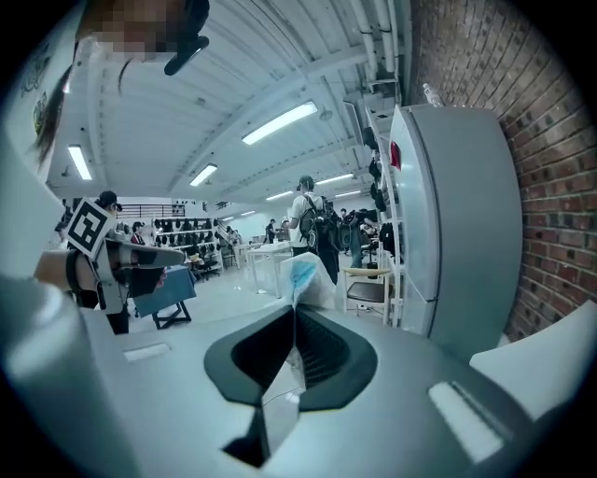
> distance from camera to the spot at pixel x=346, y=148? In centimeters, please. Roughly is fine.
Around 273 centimeters.
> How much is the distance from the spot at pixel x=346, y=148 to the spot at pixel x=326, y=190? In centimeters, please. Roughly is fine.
Around 158 centimeters.
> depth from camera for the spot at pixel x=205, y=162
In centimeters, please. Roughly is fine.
Around 264 centimeters.
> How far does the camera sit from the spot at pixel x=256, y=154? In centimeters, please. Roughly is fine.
Around 286 centimeters.
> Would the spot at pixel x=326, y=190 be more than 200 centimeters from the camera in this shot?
Yes.
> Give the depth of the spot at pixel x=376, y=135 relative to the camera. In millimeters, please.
Around 878 millimeters.
